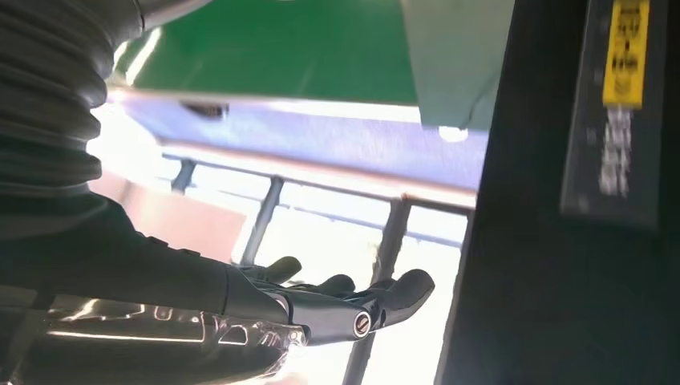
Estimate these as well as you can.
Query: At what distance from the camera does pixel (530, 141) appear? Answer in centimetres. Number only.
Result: 25.8
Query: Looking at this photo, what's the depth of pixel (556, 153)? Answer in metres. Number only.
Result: 0.248
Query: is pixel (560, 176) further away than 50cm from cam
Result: Nope.
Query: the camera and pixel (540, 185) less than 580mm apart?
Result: Yep.
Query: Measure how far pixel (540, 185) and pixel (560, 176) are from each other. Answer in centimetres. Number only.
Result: 1.5
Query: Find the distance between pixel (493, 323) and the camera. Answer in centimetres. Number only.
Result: 22.2
